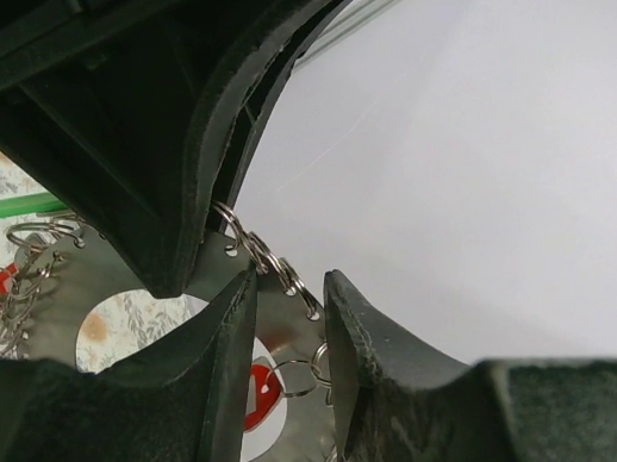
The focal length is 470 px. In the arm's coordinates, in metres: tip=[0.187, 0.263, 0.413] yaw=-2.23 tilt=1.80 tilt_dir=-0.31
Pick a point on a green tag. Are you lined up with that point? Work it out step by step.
Green tag: at (44, 203)
Where the gripper would land, going straight down: (291, 279)
Error right in the picture ~ -0.064 m
Error up in the picture ~ 0.011 m
Picture right, in the arm's axes = (cos(yaw), sin(yaw)) = (cos(-2.23), sin(-2.23)) = (-0.612, -0.790)
Picture up, in the arm's axes = (-sin(yaw), cos(yaw)) = (0.790, -0.612)
Move = error right * picture right + error up * picture up = -0.064 * (-0.612, -0.790) + 0.011 * (0.790, -0.612) = (0.048, 0.044) m
New position = tip + move = (0.187, 0.263) + (0.048, 0.044) = (0.235, 0.307) m
Length of the move = sqrt(0.048**2 + 0.044**2) = 0.065 m
Lined up (within 0.02 m)? 0.065 >= 0.02, so no
